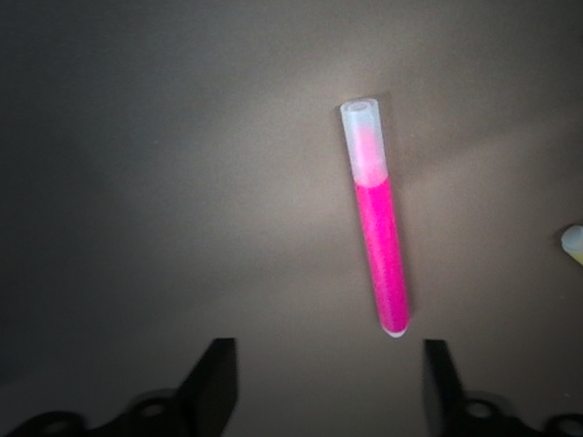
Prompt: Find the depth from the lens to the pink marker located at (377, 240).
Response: 23.7 cm

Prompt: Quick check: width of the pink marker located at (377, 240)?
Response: 1.6 cm

